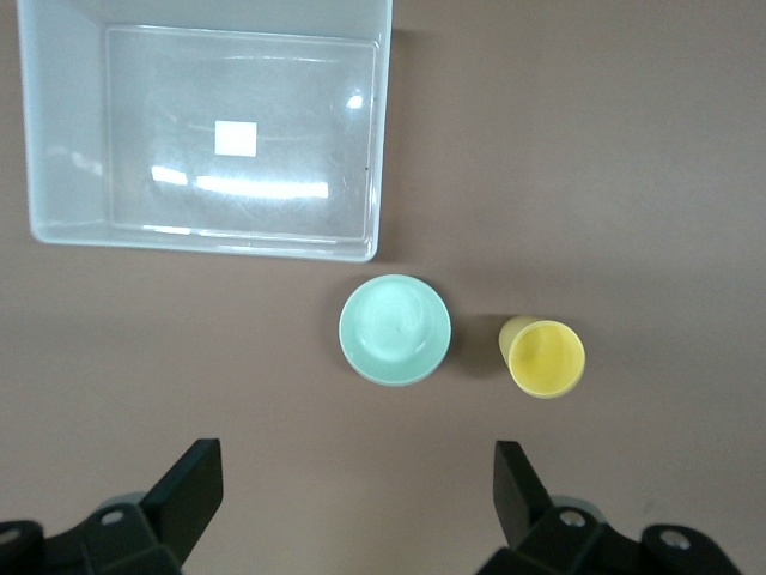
Input: i'm wondering: would 640 mm forward take the fingertips past the bowl at pixel column 395, row 330? (Y/N)
Output: Y.
Input: Is the bowl at pixel column 395, row 330 offset from the gripper's forward axis by at most 12 mm? (Y/N)
Output: N.
Input: Suppose the cup doesn't move. Would the gripper need to move left to come in line with it? (Y/N)
Output: N.
Input: Using the wrist camera's axes, express the position of the cup at pixel column 546, row 357 relative to the tub at pixel column 287, row 132 as left/right, up/down and forward/back distances. Use mm.
Output: 286 to the right, then 248 down, then 6 forward
